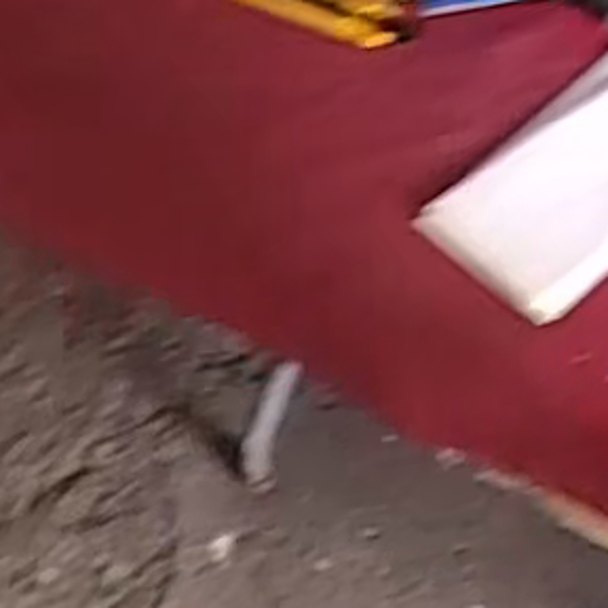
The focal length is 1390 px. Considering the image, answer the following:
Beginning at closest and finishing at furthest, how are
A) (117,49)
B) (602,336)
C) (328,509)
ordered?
(602,336)
(117,49)
(328,509)

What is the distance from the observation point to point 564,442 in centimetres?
80.5

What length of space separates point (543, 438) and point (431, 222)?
0.15 metres

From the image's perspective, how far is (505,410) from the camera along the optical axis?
807 mm

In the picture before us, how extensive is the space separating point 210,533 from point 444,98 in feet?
2.63

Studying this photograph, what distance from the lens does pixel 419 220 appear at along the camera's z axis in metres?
0.85

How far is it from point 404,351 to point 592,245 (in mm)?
136

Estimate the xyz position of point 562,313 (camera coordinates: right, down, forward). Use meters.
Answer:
(0.153, 0.006, 0.819)

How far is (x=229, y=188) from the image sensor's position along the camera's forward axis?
91.5 centimetres

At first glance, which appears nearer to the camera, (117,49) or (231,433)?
(117,49)

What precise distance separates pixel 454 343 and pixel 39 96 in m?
0.33

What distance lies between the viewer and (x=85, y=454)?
1.65 m

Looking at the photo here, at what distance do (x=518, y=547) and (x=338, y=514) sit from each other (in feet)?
0.67

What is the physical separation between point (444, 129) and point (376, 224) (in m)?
0.09

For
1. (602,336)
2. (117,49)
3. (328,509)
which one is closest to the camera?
(602,336)

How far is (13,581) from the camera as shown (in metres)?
1.56

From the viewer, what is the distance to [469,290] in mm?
827

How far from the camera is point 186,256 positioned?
0.93 meters

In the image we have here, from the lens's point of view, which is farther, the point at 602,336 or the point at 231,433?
the point at 231,433

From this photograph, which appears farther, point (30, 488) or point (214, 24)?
point (30, 488)

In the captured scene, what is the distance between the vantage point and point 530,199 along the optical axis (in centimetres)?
85.7

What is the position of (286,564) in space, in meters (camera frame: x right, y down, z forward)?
(-0.019, 0.287, 1.562)

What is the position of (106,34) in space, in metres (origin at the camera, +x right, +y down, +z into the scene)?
(-0.134, -0.183, 0.943)
